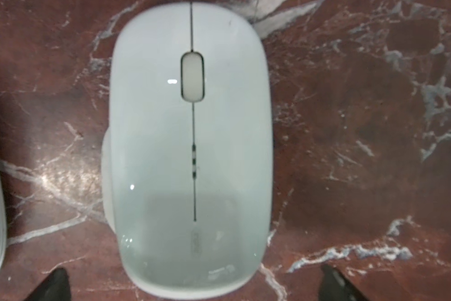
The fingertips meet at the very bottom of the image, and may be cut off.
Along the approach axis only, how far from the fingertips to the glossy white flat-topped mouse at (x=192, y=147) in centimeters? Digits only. 2.1
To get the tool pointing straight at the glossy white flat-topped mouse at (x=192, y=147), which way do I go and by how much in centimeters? left: 0.1 and up: 3.4
